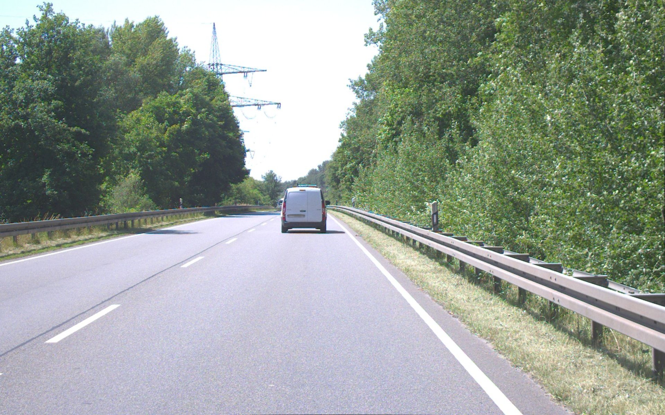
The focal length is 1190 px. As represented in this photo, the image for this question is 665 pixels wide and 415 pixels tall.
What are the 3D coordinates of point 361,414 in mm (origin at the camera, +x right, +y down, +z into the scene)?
(213, 1426, 8058)

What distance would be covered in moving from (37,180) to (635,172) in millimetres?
32513

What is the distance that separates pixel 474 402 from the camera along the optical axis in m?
8.52

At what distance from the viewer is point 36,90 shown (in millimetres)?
46712

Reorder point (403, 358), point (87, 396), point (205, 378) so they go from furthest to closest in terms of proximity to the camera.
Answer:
point (403, 358) > point (205, 378) > point (87, 396)

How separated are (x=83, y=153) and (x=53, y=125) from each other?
251cm

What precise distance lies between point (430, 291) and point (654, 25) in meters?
5.40

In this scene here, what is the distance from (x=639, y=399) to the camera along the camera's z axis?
8107 mm

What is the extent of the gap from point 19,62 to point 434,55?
55.6ft

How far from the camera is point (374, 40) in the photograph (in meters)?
51.6

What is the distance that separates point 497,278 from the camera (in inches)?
664

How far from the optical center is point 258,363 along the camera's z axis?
411 inches

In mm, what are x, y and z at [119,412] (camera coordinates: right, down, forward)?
(-1476, 1458, 8315)

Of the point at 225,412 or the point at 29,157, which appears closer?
the point at 225,412

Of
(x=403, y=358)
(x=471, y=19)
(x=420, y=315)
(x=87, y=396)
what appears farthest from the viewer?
(x=471, y=19)

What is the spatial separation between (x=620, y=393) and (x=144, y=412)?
3.35 meters

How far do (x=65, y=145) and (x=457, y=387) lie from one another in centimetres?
3733

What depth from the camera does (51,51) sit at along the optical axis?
156ft

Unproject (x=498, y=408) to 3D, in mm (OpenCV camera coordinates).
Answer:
(1188, 1436, 8364)

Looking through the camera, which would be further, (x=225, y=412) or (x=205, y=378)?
(x=205, y=378)

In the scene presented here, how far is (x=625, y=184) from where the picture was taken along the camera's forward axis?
15.5 m

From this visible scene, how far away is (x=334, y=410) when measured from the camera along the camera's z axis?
26.9 ft

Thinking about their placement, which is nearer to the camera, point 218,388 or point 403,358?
point 218,388
